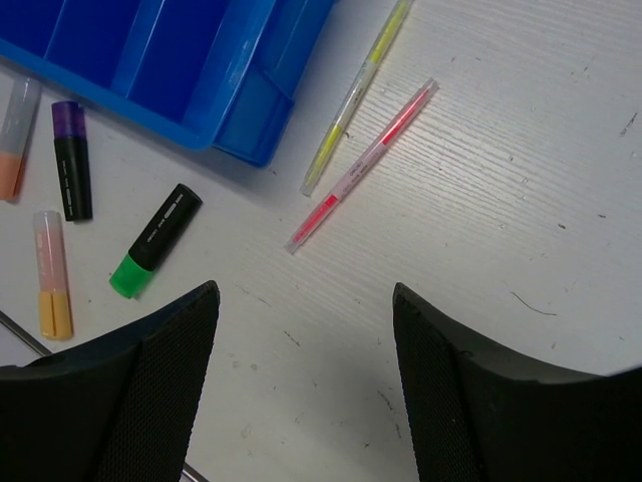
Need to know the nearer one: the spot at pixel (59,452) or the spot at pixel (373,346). the spot at pixel (59,452)
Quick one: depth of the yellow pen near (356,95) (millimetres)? 271 millimeters
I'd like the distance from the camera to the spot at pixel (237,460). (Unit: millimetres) 311 millimeters
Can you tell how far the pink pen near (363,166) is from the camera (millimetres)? 268 millimeters
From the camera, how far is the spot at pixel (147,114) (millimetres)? 231 millimeters
